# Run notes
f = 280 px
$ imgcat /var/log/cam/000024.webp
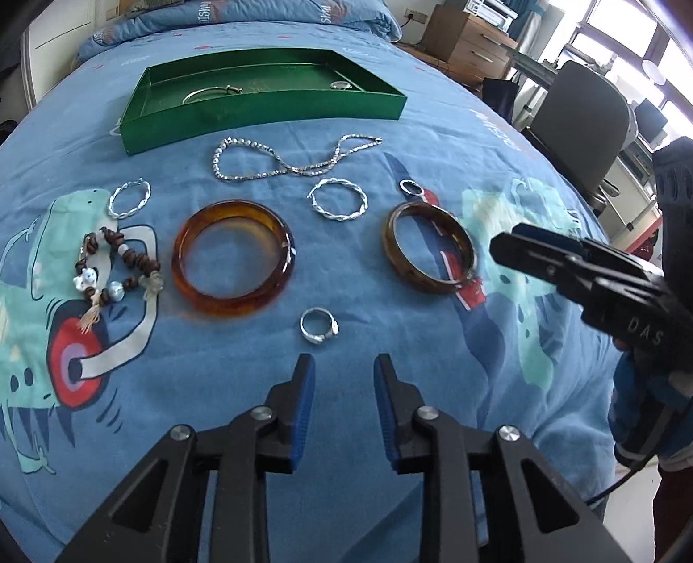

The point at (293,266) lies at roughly 156 mm from the camera.
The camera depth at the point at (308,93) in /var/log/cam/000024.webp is 212 mm.
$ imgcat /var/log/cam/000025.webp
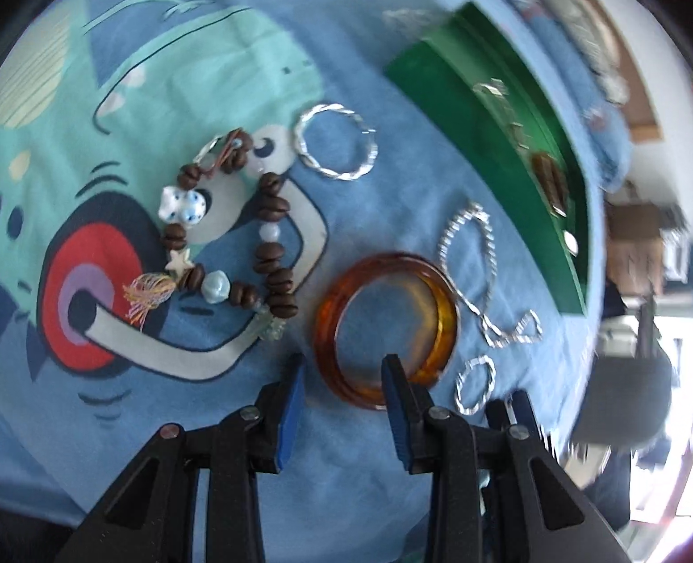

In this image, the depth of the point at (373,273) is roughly 115 mm.
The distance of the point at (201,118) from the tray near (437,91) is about 116 mm.
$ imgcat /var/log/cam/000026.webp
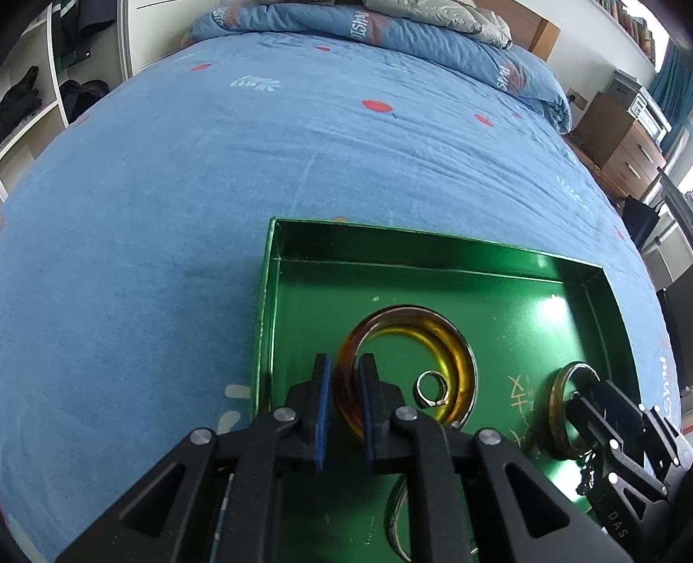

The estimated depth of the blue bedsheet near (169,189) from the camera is 175 mm.
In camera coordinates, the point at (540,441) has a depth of 122 mm.
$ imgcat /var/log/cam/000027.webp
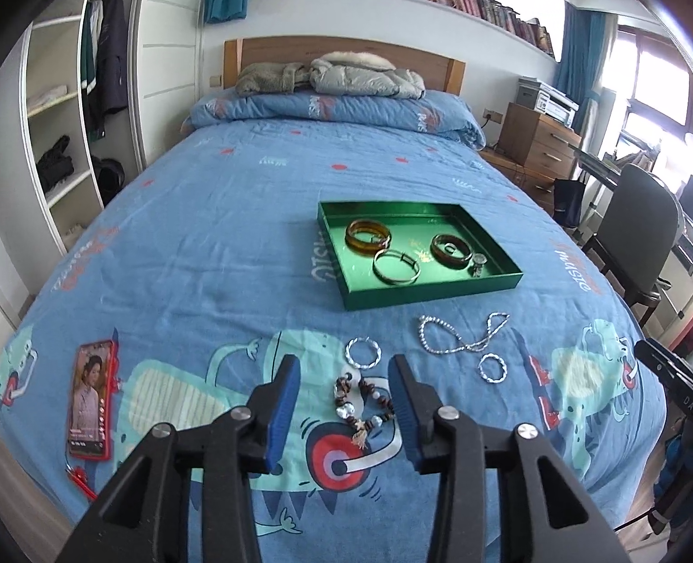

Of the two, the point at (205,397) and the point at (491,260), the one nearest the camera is the point at (205,397).
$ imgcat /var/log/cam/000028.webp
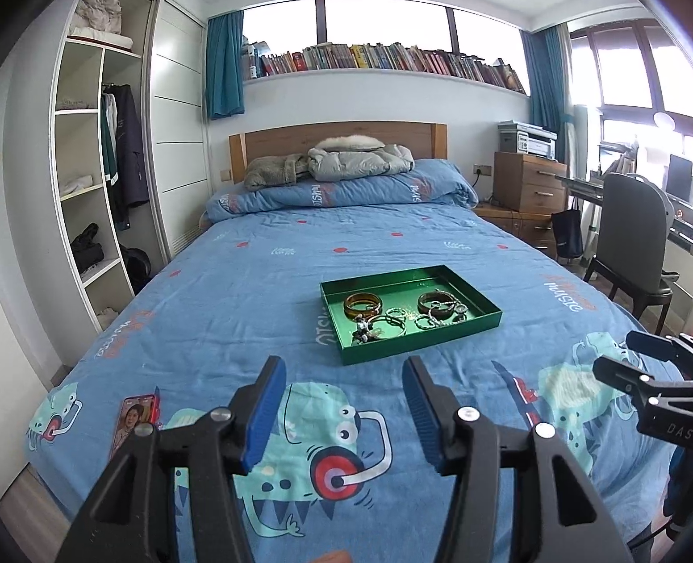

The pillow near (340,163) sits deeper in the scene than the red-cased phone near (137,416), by 1085 mm.
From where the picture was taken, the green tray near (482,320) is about 431 mm away.
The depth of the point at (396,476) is 244 mm.
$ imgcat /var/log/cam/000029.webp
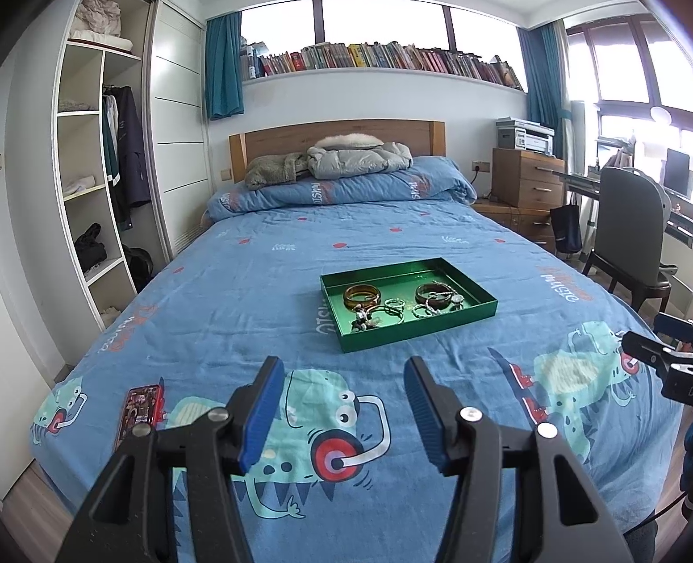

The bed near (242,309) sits 541 mm from the camera.
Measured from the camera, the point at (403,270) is 627 mm away.
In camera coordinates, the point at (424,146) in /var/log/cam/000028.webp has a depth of 1743 mm.
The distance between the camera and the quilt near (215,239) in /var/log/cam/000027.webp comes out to 412 mm.
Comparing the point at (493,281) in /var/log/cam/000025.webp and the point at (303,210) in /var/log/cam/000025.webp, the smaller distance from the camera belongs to the point at (303,210) in /var/log/cam/000025.webp.
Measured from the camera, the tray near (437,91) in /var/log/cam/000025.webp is 115 mm away.
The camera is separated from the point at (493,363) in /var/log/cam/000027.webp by 295 mm.
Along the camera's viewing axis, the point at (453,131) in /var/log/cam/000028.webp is 1744 mm out.
